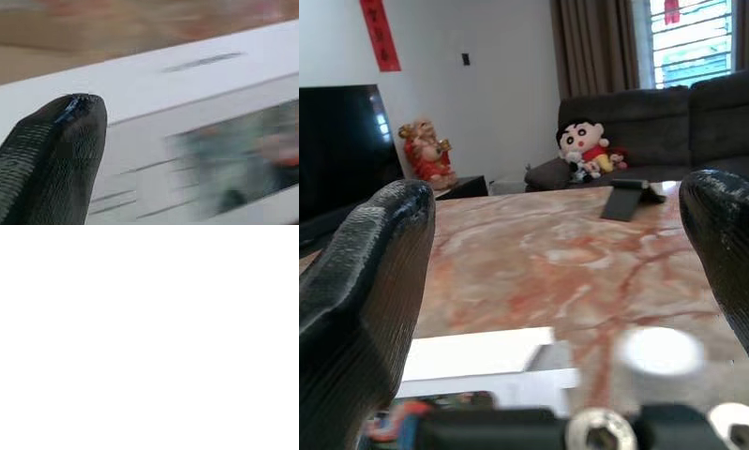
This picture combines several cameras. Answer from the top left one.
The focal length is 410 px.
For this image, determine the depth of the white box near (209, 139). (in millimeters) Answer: 152 millimeters
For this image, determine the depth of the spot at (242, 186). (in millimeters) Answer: 150 millimeters
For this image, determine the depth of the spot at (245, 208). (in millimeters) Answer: 148 millimeters
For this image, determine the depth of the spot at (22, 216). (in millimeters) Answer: 63 millimeters
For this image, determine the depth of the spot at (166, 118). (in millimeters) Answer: 156 millimeters
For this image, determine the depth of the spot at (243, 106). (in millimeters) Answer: 160 millimeters
